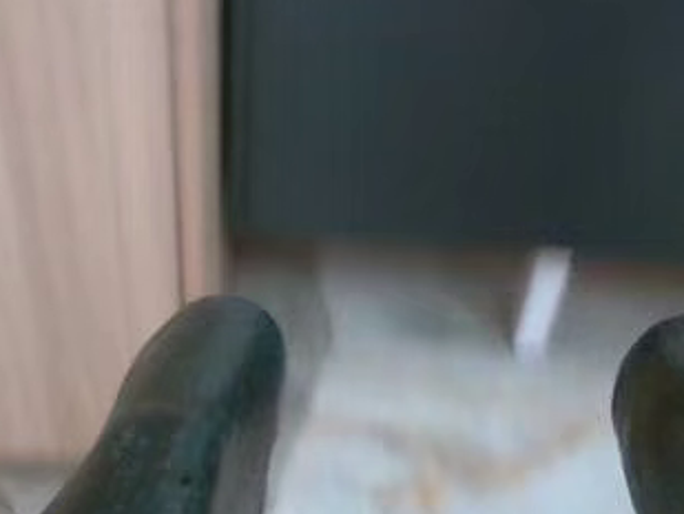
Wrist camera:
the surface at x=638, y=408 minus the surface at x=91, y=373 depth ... -25.5 inches
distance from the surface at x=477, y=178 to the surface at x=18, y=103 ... 16.6 inches
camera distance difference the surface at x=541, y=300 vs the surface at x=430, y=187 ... 8.4 inches
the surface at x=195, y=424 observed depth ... 2.9 inches
